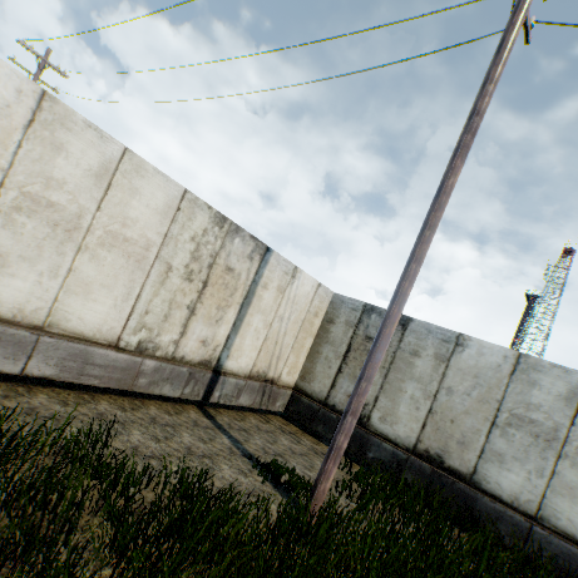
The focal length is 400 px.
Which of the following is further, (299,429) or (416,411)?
(299,429)

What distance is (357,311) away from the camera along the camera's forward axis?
1085 centimetres

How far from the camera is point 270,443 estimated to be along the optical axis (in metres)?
8.17

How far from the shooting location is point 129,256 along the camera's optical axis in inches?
251

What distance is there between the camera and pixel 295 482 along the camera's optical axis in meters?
6.27

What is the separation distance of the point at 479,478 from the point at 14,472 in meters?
8.25

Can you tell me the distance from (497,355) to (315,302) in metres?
4.42

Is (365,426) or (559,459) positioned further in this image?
(365,426)

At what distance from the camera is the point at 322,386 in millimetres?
10681

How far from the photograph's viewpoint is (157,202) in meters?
6.51

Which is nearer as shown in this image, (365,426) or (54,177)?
(54,177)

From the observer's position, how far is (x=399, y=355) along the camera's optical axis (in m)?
9.89

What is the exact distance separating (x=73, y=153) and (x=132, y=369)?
359cm

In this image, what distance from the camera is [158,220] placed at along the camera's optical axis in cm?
660

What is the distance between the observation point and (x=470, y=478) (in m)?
8.29

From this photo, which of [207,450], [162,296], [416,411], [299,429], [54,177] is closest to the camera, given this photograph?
[54,177]

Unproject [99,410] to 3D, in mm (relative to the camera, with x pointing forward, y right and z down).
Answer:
(5948, -2906, 1870)

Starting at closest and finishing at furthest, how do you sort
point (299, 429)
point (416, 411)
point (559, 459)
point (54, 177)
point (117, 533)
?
point (117, 533) → point (54, 177) → point (559, 459) → point (416, 411) → point (299, 429)

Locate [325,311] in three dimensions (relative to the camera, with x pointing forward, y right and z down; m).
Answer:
(11.36, 1.00, 0.66)

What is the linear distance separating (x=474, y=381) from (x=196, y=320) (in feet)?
20.0

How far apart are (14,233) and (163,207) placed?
7.33 ft

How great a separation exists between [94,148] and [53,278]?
6.31ft

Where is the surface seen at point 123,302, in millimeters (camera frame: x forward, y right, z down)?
(6487, -2737, 237)
